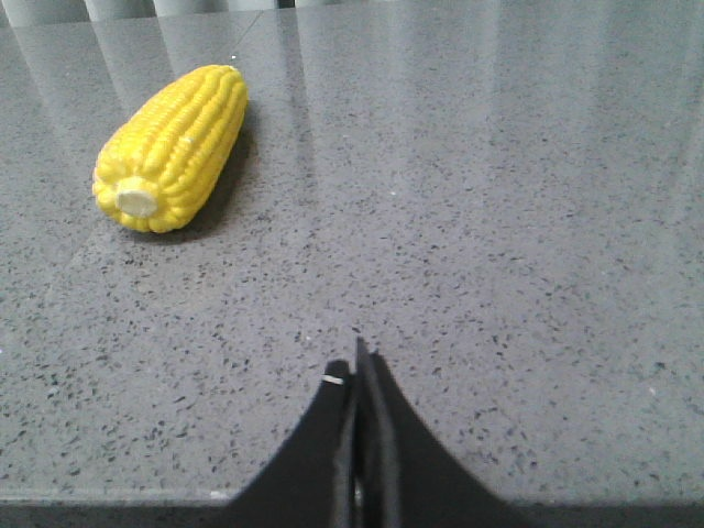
1. Checking: how far is the point at (419, 282) from my camera right now (inches)? Number only.
8.6
2. What is the depth separation between the point at (220, 366) and the corn at pixel (175, 147), the farther of the two (inches)? Number only.
2.2
3. Distance from camera to the point at (271, 106): does it exceed 22 inches?
No.
4. Checking: how far is the point at (419, 282) from the corn at pixel (175, 147) (inches)? Number only.
4.9
5. So how far away from us is the point at (696, 391) in this picture (inches)? Number only.
6.5
